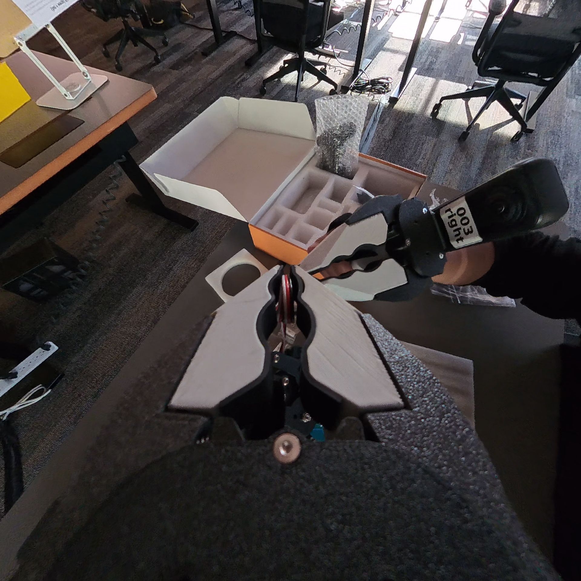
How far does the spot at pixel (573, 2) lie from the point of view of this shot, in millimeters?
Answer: 1284 millimeters
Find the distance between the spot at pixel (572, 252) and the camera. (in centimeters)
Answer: 32.9 centimeters
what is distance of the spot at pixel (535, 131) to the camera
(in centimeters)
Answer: 186.9 centimeters
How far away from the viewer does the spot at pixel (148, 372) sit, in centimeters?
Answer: 7.2 centimeters
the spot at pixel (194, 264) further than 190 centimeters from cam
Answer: nope
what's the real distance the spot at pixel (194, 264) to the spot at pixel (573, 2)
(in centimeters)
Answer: 247.0 centimeters
